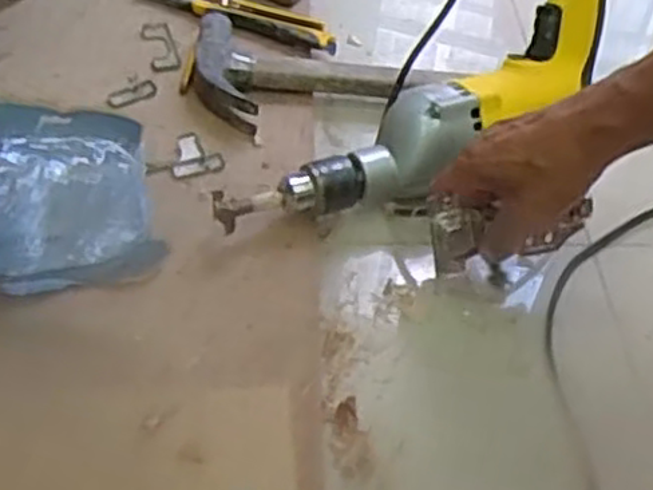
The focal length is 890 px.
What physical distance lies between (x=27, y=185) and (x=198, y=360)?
0.593 ft

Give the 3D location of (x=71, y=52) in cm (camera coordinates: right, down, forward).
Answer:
(-22.5, -17.0, 79.2)

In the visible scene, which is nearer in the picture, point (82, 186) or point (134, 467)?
point (134, 467)

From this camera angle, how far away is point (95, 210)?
642 millimetres

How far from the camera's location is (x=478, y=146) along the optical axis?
1.875ft

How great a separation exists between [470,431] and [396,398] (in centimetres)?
5.3

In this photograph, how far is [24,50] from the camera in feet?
2.60

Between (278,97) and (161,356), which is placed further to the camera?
(278,97)

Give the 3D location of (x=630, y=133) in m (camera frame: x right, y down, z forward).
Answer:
(0.169, -0.062, 0.492)

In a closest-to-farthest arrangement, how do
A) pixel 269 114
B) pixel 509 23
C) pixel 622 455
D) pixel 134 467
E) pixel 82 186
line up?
pixel 134 467 < pixel 622 455 < pixel 82 186 < pixel 269 114 < pixel 509 23

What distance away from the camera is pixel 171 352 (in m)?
0.59

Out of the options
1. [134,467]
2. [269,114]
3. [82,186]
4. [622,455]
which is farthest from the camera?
[269,114]

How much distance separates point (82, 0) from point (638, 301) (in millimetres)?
564

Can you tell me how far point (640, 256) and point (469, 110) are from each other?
0.18 m

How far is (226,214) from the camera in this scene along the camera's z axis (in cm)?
64.1

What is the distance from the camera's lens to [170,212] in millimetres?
668

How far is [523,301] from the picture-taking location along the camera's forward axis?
648 mm

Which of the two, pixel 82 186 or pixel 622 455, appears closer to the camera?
pixel 622 455

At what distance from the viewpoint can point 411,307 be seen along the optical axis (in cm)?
64.3

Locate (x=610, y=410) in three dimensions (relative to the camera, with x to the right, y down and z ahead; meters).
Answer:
(0.192, 0.111, 0.599)

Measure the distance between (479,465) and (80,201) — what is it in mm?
332

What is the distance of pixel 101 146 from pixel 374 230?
218 mm

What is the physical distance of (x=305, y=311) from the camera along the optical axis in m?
0.63
